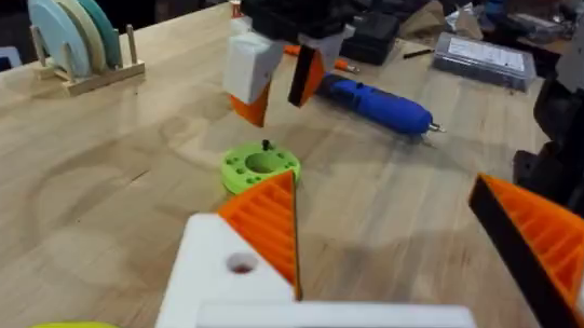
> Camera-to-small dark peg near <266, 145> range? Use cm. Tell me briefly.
Roughly 45.5 cm.
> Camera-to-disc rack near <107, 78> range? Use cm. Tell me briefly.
Roughly 57.0 cm.
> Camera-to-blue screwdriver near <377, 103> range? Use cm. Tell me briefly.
Roughly 56.5 cm.
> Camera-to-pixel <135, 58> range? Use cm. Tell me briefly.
Roughly 60.2 cm.
